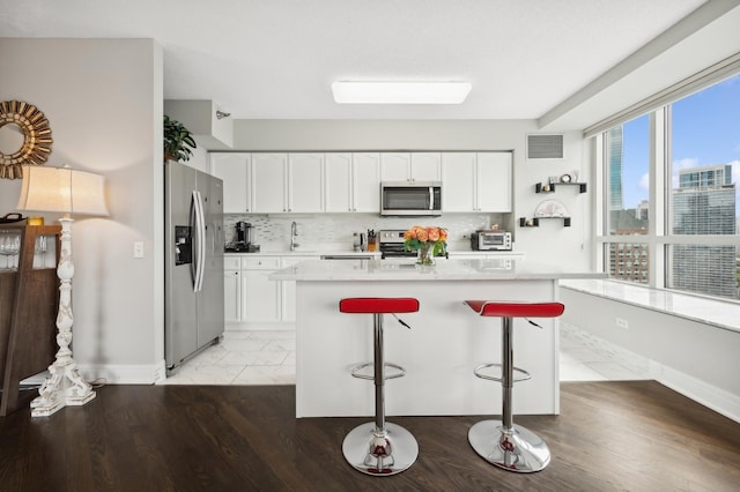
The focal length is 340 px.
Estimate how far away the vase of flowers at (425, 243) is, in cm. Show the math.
Opposite edges: (404, 245), (447, 245)
Actual span ≈ 30.9 cm
Apparent span = 447 - 404 = 43 px
Depth = focal length × actual span / apparent span = 340 × 30.9 / 43 = 244.3 cm
